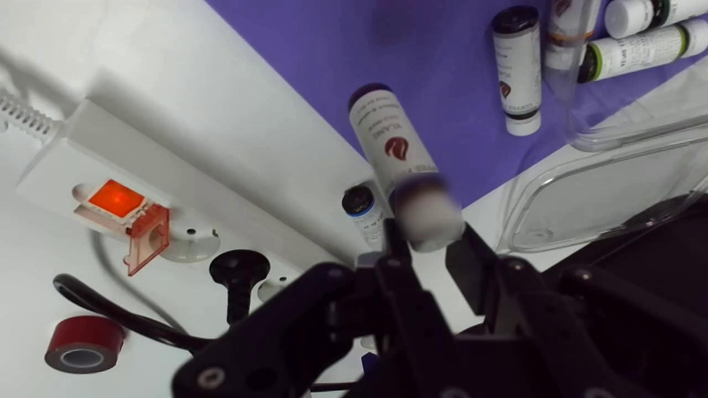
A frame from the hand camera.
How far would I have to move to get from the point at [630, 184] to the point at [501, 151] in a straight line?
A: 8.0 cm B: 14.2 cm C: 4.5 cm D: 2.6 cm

B: 14.2 cm

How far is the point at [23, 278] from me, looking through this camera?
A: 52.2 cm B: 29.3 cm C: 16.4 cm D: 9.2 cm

B: 29.3 cm

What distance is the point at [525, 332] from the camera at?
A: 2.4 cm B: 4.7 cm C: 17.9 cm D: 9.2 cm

D: 9.2 cm

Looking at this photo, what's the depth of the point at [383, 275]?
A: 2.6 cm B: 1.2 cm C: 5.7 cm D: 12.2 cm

D: 12.2 cm

